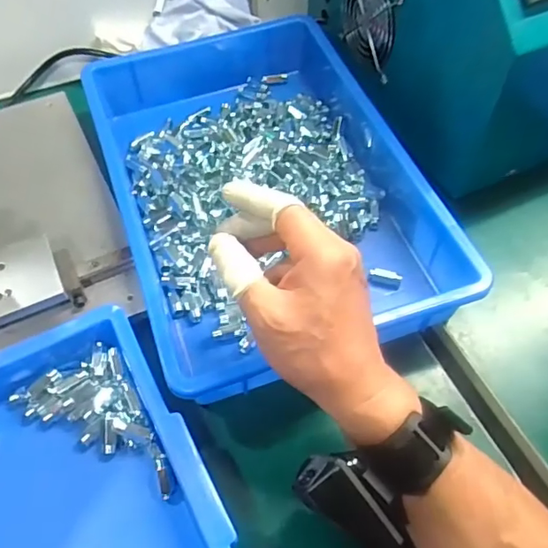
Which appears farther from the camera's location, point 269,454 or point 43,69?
point 43,69

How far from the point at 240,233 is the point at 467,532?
22.6 cm

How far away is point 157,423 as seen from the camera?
0.351 m

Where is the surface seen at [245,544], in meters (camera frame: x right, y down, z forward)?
(-0.019, 0.180, 0.353)

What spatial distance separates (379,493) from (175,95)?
0.461 metres

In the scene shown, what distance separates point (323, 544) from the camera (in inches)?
13.52

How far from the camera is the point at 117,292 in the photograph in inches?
16.83

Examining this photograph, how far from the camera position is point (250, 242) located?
1.212ft

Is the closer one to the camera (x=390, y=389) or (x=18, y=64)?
(x=390, y=389)

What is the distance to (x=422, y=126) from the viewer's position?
19.86 inches

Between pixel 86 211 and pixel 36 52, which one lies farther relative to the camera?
pixel 36 52

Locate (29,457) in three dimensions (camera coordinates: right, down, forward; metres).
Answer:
(-0.173, 0.130, 0.379)

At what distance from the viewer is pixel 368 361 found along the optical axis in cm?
31.3

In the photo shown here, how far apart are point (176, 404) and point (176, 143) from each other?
0.821 feet

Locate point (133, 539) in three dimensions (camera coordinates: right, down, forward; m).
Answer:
(-0.091, 0.173, 0.346)

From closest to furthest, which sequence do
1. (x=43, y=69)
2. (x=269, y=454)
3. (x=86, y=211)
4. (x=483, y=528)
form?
(x=483, y=528), (x=269, y=454), (x=86, y=211), (x=43, y=69)

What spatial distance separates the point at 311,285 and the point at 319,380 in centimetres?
5.4

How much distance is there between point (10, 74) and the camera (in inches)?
24.05

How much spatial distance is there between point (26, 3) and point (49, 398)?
43.3 centimetres

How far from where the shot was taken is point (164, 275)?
17.12 inches

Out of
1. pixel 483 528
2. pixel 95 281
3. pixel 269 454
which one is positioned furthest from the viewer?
pixel 95 281

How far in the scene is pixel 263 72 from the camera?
0.596m

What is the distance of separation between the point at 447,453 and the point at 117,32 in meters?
0.520
